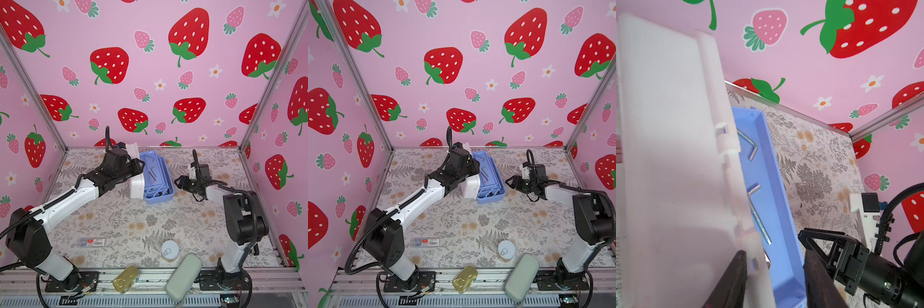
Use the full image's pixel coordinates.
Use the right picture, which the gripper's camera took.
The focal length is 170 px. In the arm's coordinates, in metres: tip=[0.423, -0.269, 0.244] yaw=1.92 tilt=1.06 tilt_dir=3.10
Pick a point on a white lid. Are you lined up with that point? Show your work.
White lid: pixel (670, 160)
Going straight down, the gripper lands at: (765, 260)
Error right in the image ≈ -0.060 m
Error up in the image ≈ 0.048 m
Image right, in the arm's axes = (cos(yaw), sin(yaw)) = (cos(1.92), sin(1.92)) = (-0.342, 0.940)
Image up, in the arm's axes = (-sin(yaw), cos(yaw)) = (-0.940, -0.342)
Move = error right * image right + error up * image up = -0.060 * (-0.342, 0.940) + 0.048 * (-0.940, -0.342) = (-0.025, -0.073) m
New position = tip + move = (0.423, -0.269) + (-0.025, -0.073) = (0.398, -0.342) m
Distance to move = sqrt((-0.025)^2 + (-0.073)^2) = 0.077 m
Lined up (within 0.02 m)? 0.077 >= 0.02, so no
